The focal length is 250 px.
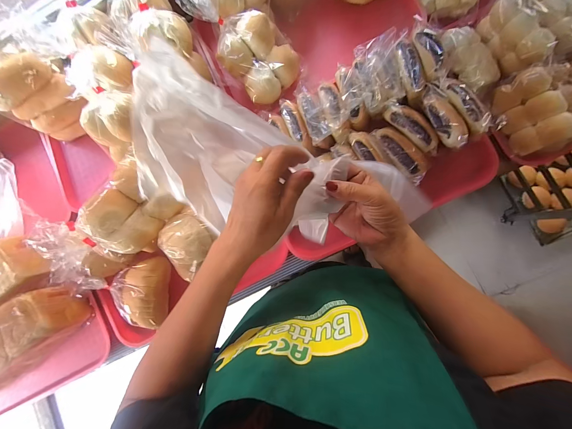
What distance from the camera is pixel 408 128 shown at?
0.416 meters

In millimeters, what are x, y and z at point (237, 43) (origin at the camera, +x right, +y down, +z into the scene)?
(-85, -300, 433)

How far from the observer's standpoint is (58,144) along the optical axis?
1.874 ft

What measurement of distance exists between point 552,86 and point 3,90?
92.8cm

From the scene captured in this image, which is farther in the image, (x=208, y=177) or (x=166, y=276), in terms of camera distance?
(x=166, y=276)

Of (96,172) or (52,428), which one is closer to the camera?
(96,172)

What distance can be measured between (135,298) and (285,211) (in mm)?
388

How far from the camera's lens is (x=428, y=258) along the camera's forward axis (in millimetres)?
289

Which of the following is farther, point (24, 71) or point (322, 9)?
point (322, 9)

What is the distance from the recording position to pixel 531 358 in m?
0.248

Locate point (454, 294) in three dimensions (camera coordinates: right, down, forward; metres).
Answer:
(0.191, 0.091, 0.279)

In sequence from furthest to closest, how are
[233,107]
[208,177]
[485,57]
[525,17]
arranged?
[485,57]
[525,17]
[208,177]
[233,107]

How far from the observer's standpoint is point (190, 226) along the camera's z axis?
382mm

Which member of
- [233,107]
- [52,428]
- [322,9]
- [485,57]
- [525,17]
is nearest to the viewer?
[233,107]

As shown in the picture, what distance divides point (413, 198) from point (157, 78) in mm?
342

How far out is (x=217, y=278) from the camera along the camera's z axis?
0.259m

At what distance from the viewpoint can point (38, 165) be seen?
1.972 ft

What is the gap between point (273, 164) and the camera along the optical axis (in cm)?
24.7

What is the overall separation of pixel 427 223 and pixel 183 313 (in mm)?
1182

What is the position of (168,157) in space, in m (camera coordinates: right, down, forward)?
(-0.161, -0.078, 0.336)

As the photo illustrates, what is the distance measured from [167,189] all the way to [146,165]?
0.152ft

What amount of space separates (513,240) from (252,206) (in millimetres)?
1287

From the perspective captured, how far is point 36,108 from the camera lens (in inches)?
18.41
